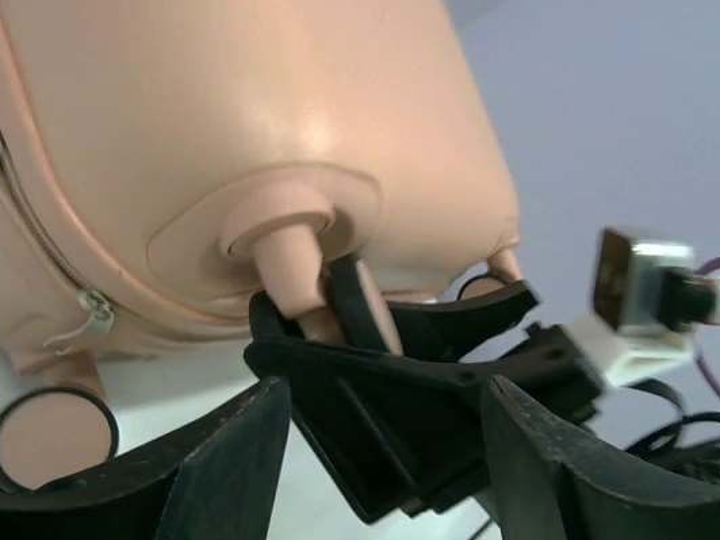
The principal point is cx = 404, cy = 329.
Relative to the camera, where is the luggage? Axes are x right, y down, z forward; units are metres. -0.080, -0.063, 0.190
Relative to the camera, where is the wheel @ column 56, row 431? Axes are x right, y down, z forward; units are metres. -0.188, 0.057, 0.282
